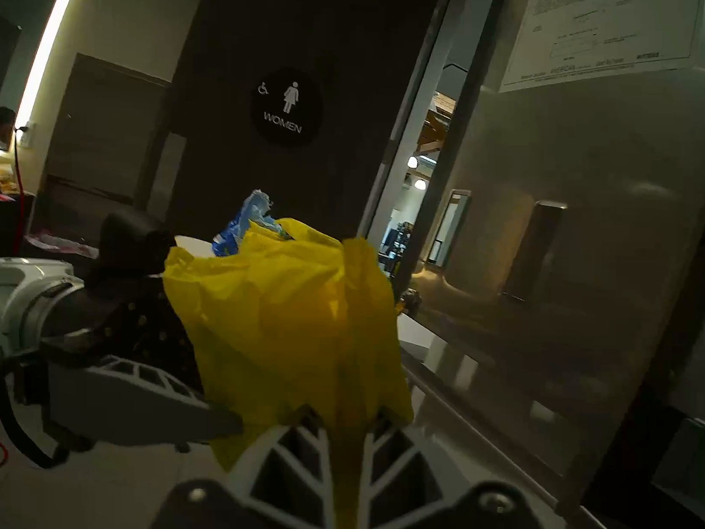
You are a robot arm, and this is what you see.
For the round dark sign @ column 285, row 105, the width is 1 ft.
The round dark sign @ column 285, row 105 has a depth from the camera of 5 ft.
